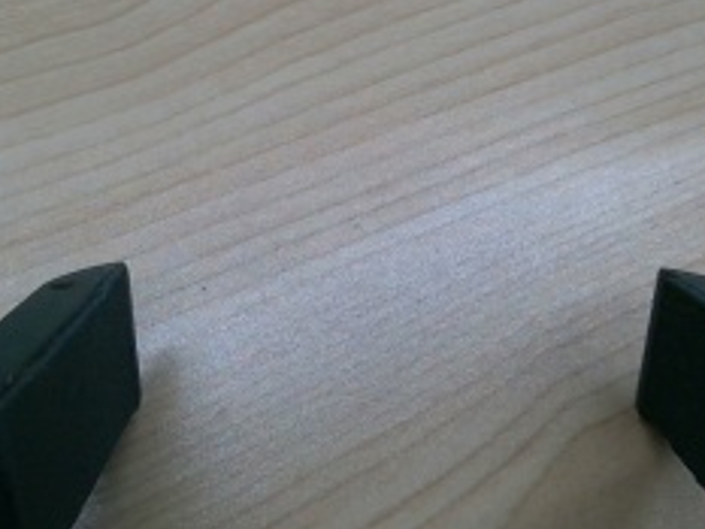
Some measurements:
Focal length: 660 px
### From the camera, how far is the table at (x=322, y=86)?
13.8 cm

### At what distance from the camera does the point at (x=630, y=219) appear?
12.7 cm

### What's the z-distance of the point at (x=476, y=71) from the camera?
14.2 cm

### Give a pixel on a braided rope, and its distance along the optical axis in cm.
can't see any braided rope

